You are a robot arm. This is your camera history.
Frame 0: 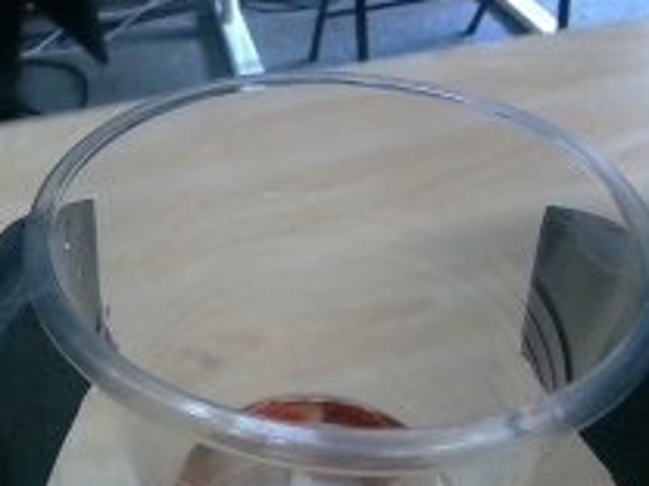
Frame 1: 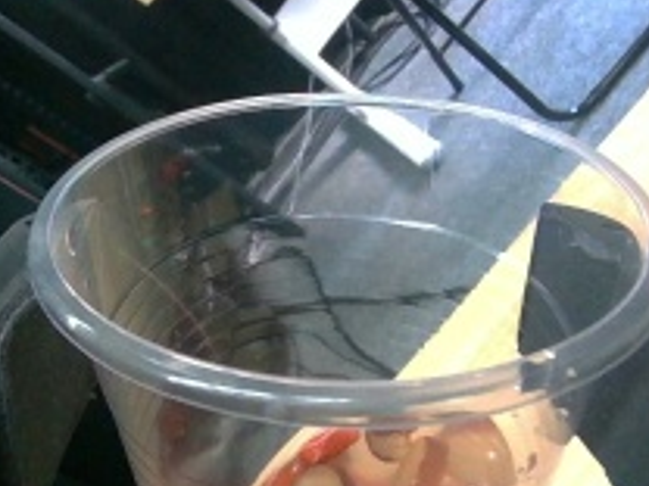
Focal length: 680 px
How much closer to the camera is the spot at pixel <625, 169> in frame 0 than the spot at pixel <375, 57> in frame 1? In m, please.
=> 1.676 m
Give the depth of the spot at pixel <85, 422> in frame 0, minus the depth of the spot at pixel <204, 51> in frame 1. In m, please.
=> -1.638 m
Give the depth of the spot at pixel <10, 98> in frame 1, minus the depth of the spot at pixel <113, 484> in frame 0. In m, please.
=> 1.466 m
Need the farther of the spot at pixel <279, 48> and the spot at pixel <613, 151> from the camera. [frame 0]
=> the spot at pixel <279, 48>
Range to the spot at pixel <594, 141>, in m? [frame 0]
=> approximately 0.359 m
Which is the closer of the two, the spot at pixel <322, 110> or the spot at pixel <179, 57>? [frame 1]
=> the spot at pixel <322, 110>
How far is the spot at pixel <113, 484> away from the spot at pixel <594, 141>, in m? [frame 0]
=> approximately 0.282 m
